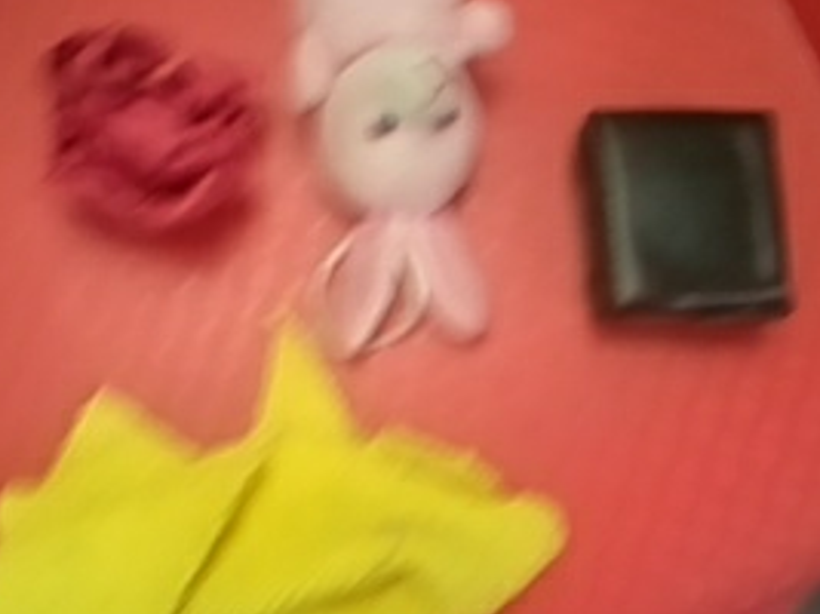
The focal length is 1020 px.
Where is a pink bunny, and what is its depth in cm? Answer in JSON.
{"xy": [388, 23], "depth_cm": 21.9}
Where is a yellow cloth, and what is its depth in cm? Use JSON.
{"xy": [302, 560], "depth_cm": 22.2}
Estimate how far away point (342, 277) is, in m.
0.238
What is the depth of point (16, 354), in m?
0.242
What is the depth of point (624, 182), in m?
0.221
